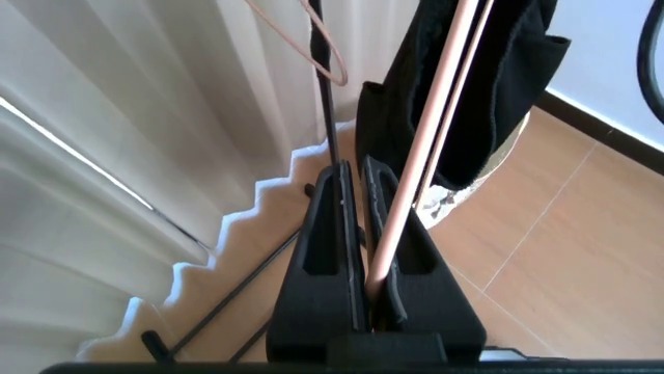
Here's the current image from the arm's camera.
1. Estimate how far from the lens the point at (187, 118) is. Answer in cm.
83.6 cm
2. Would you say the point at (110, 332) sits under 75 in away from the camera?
yes
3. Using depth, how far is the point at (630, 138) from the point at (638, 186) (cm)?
18.7 cm
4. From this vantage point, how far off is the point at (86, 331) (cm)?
100.9 cm
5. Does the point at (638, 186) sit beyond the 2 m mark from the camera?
no
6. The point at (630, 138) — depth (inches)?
50.7 in
